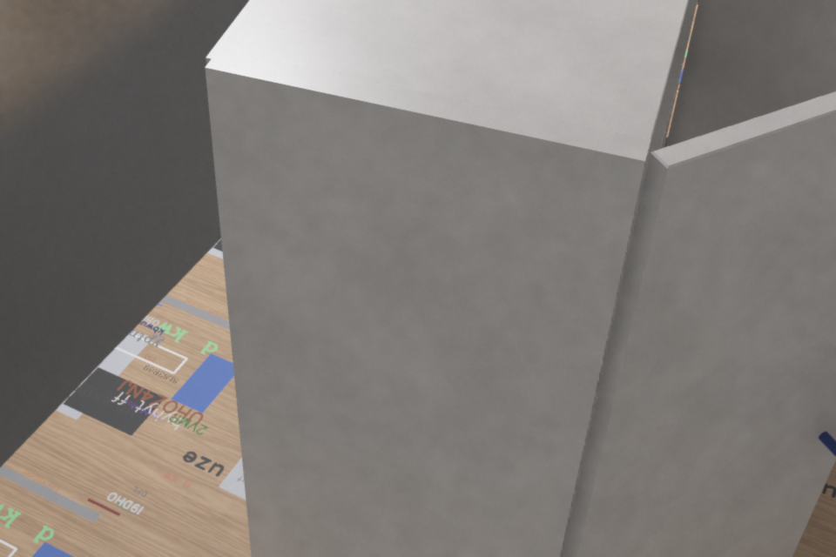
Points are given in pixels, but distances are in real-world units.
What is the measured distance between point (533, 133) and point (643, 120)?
57mm

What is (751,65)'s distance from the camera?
1.02 metres

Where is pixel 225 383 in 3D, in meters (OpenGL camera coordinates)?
(-0.175, -0.095, -1.121)

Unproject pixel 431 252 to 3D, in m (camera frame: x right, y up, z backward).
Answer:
(0.007, 0.014, -0.663)

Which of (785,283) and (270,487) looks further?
(270,487)

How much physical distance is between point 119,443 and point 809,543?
589mm

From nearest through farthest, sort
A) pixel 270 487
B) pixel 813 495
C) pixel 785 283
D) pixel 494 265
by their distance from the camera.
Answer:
pixel 494 265 < pixel 785 283 < pixel 270 487 < pixel 813 495

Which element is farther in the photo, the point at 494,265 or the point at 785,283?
the point at 785,283

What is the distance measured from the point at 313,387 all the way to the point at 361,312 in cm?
8.4

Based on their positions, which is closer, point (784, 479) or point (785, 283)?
point (785, 283)

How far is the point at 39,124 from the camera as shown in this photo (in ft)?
4.11

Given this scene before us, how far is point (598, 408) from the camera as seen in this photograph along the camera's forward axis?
71.8 centimetres

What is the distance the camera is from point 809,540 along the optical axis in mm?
1025

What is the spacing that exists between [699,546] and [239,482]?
38.5cm

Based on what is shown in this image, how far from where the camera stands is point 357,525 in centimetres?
85.9

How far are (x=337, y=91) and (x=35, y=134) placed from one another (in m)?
0.73

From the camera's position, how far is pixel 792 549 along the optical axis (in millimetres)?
997

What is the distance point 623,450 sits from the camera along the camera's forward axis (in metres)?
0.74

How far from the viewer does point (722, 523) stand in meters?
0.89

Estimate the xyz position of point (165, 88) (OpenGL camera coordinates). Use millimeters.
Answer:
(-294, 222, -1440)

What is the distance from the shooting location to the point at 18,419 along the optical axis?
1.41 metres

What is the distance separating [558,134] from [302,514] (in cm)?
39.3

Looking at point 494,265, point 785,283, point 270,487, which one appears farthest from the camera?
point 270,487
